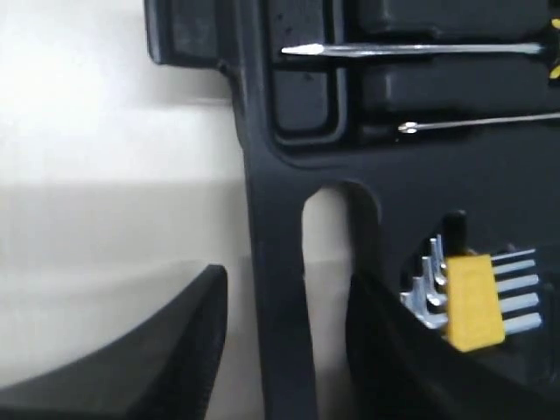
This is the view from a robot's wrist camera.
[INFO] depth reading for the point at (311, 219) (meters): 0.149
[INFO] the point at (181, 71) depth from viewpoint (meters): 0.134
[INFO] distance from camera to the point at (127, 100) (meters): 0.130
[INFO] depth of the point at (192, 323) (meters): 0.084
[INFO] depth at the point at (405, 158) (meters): 0.133
